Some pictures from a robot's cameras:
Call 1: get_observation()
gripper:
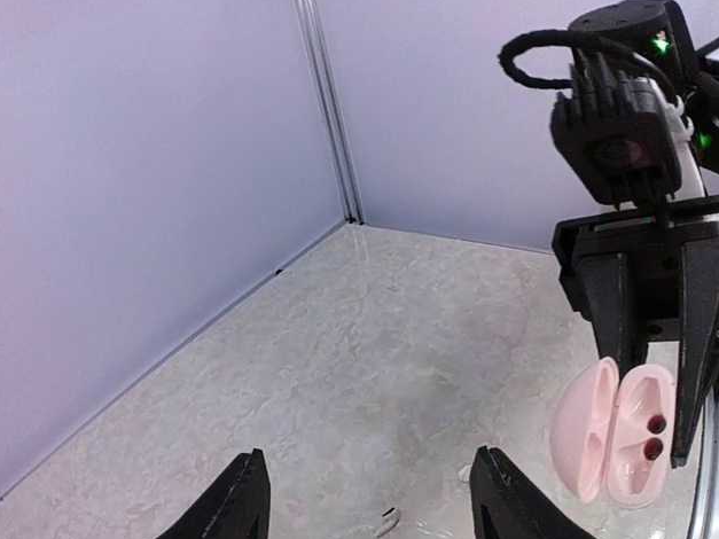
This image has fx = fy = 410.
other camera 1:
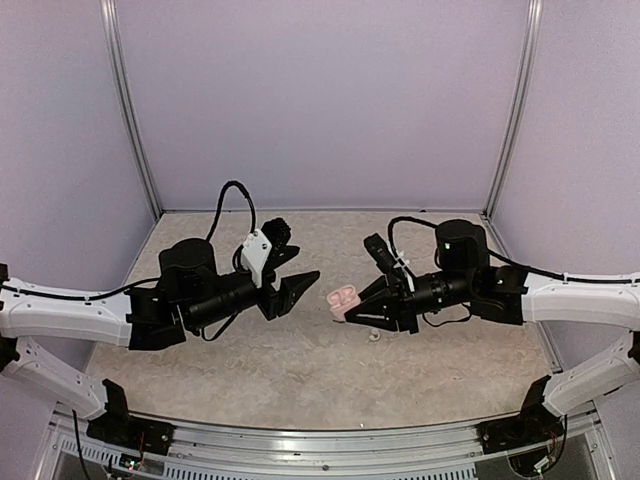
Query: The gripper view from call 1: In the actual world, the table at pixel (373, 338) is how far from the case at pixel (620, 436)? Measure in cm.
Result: Looks like 45.0cm.
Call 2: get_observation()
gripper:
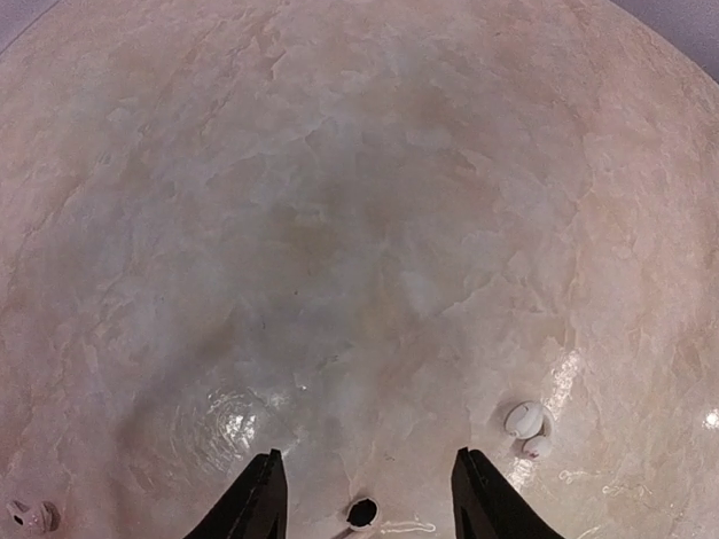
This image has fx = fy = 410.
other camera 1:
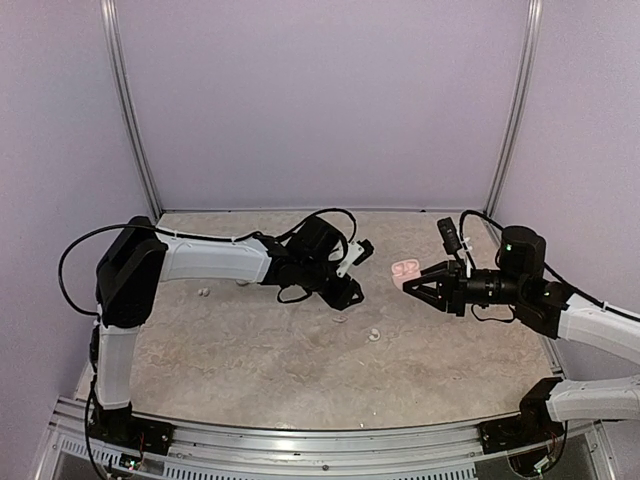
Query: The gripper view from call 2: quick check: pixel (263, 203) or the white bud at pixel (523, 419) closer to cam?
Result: The closer one is the white bud at pixel (523, 419).
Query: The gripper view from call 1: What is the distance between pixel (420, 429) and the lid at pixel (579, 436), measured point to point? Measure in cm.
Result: Estimated: 32.2cm.
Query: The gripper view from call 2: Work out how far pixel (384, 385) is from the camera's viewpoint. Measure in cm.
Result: About 17.0cm from the camera.
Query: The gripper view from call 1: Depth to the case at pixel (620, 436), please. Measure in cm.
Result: Somewhere near 10.1cm.
